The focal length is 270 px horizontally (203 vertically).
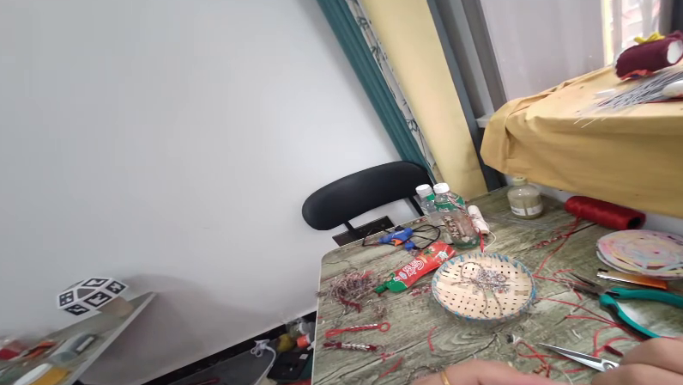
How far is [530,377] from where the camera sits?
3.85 inches

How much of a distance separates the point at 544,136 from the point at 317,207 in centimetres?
70.5

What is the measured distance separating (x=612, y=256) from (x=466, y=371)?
49.5cm

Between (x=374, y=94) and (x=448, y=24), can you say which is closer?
(x=448, y=24)

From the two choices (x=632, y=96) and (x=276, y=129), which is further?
(x=276, y=129)

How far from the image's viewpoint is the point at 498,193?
76.1cm

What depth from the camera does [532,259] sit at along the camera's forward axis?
0.474 m

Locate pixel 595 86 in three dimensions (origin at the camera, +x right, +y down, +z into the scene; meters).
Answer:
(0.558, -0.317, 0.507)

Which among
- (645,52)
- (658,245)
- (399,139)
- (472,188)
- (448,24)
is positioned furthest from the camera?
(399,139)

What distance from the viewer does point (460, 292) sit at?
469mm

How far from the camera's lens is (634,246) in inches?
14.63

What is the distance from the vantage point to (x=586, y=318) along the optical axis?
32.5 cm

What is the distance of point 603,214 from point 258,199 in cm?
108.2

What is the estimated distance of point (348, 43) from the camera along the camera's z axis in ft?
2.506

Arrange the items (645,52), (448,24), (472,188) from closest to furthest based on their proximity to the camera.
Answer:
(645,52), (448,24), (472,188)

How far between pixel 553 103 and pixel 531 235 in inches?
14.83

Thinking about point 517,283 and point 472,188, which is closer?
point 517,283

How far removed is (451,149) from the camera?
0.718 meters

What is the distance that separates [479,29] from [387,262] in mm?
730

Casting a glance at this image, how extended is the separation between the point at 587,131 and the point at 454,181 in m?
0.430

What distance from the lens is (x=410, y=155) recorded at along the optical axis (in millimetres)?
925

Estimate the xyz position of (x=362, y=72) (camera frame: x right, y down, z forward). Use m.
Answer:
(0.067, -0.461, 0.808)

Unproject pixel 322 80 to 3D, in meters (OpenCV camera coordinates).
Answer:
(-0.050, -0.452, 0.872)
